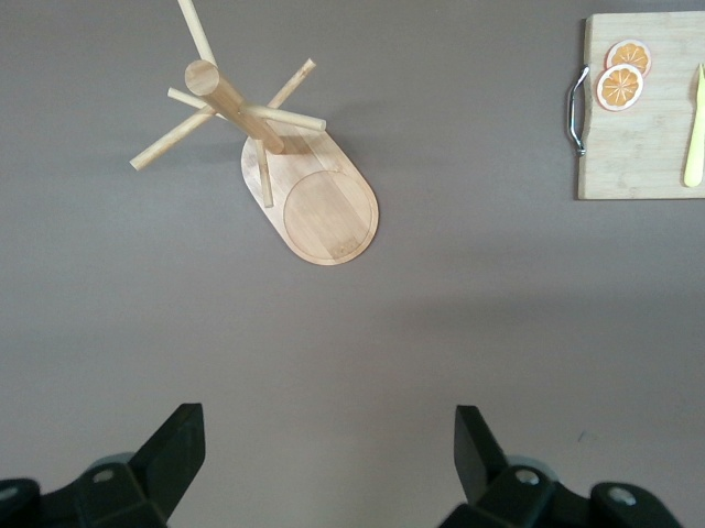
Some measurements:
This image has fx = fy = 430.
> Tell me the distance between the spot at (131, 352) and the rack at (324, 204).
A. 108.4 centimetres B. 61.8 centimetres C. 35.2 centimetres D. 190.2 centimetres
C. 35.2 centimetres
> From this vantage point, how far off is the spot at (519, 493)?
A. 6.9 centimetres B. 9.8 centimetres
B. 9.8 centimetres
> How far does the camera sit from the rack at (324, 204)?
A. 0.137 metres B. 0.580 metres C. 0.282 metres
B. 0.580 metres
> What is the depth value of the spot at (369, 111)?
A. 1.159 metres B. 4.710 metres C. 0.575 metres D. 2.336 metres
C. 0.575 metres
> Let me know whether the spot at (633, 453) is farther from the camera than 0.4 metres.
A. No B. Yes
B. Yes
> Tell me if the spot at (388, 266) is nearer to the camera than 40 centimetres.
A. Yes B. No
B. No
